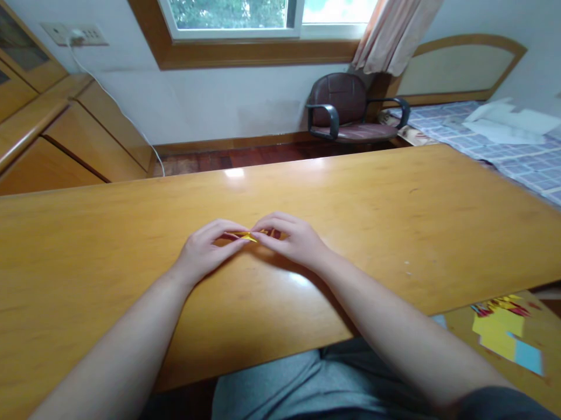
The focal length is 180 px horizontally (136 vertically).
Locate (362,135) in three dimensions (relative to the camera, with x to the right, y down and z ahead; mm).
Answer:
(527, -642, 1213)

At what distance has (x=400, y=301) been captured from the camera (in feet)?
0.80

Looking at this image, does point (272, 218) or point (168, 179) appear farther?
point (168, 179)

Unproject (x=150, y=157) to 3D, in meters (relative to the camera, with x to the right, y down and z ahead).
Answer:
(-1.044, -0.559, 1.408)

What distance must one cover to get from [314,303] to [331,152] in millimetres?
1961

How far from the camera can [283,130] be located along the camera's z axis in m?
1.63

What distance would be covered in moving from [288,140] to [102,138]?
1.34m

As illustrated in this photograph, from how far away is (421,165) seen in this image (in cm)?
53.5

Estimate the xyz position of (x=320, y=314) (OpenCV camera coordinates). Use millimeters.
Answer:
(60, 211, 282)

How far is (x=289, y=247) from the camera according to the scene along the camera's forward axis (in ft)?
0.86

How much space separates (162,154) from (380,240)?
1901 millimetres

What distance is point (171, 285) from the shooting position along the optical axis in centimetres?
23.8

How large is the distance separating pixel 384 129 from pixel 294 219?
4.959ft

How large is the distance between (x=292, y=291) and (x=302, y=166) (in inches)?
16.04

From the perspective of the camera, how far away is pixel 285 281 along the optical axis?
308mm

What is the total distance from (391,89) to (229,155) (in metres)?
1.40

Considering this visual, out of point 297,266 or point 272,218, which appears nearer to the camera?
point 272,218

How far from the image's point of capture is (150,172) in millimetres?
1416

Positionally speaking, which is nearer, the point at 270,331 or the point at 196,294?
the point at 270,331

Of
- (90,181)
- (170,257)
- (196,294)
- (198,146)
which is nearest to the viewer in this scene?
(196,294)

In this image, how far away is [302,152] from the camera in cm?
177.2

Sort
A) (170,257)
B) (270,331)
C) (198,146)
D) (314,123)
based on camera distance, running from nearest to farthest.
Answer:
(270,331), (170,257), (314,123), (198,146)

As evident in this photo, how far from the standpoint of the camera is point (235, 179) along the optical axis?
1.534 feet
